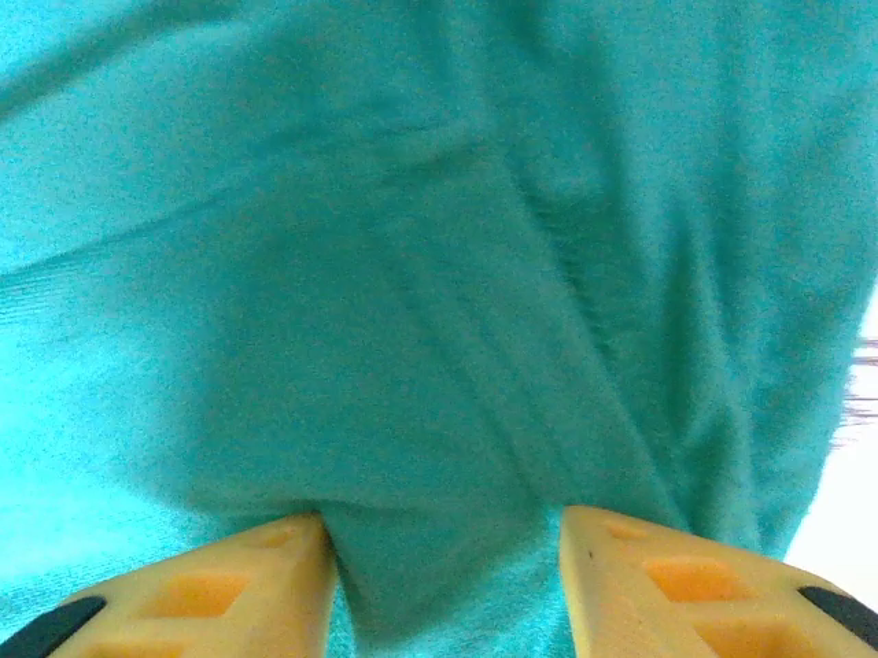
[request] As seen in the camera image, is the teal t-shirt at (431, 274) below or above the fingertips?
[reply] In the camera image, the teal t-shirt at (431, 274) is above the fingertips.
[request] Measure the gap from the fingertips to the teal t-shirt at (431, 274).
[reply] 1.8 inches away.
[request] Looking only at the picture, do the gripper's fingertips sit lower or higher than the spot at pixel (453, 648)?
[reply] The gripper's fingertips are higher in the picture.
